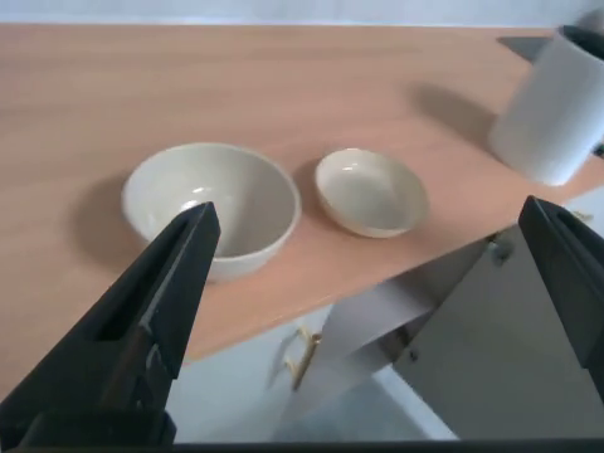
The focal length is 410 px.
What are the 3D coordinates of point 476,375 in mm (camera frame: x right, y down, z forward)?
(373, 319, 839)

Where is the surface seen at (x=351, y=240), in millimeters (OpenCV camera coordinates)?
(53, 15, 431)

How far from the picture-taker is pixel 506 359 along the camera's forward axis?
764 mm

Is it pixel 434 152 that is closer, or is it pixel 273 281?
pixel 273 281

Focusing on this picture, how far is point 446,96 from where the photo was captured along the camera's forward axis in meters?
0.777

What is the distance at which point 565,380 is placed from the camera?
68.4cm

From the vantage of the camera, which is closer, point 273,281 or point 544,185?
point 273,281

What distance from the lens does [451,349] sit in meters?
0.867

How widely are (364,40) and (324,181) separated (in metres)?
0.545

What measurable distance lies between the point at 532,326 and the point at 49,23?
90.4cm

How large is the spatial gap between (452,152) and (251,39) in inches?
16.39

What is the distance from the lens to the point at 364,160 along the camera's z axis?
1.726 feet

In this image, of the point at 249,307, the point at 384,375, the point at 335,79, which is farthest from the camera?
the point at 384,375

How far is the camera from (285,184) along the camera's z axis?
401 mm

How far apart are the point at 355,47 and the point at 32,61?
0.568 metres

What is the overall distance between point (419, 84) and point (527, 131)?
0.260 m

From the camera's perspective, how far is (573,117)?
1.773ft

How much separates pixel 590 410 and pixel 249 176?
2.377ft

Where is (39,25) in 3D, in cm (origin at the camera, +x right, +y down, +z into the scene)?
(-36.5, -28.1, 60.7)

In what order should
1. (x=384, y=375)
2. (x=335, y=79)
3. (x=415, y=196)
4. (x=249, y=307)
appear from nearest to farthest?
(x=249, y=307) → (x=415, y=196) → (x=335, y=79) → (x=384, y=375)

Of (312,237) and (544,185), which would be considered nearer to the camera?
(312,237)

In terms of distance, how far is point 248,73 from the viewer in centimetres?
65.5

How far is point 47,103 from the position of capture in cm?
48.7
